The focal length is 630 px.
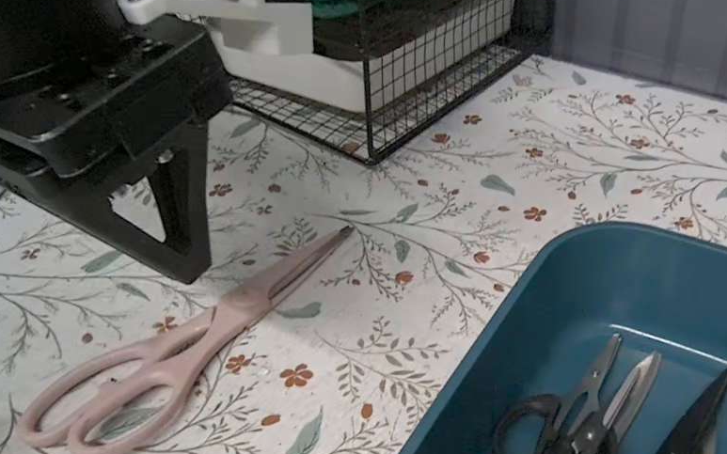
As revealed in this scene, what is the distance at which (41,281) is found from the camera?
1.563 feet

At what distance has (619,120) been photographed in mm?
554

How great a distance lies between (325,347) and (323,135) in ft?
0.770

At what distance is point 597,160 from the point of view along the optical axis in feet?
1.663

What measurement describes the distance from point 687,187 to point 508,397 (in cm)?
26.4

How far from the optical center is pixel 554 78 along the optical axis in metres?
0.637

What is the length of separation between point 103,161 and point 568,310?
9.23 inches

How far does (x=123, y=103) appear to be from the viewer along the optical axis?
0.224m

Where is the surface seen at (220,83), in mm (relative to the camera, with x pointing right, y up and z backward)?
(-45, 44, -248)

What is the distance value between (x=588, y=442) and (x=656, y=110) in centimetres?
38.7

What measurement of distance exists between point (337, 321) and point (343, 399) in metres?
0.059

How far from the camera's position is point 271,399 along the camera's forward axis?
0.363 metres

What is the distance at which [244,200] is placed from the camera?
524mm

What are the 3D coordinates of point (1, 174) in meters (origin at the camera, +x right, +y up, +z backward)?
(-0.111, 0.013, -0.244)

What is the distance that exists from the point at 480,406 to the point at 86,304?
0.278 meters

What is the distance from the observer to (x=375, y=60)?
0.498m

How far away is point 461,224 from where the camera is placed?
46.4cm

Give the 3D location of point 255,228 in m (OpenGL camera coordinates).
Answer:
(-0.070, -0.005, -0.495)
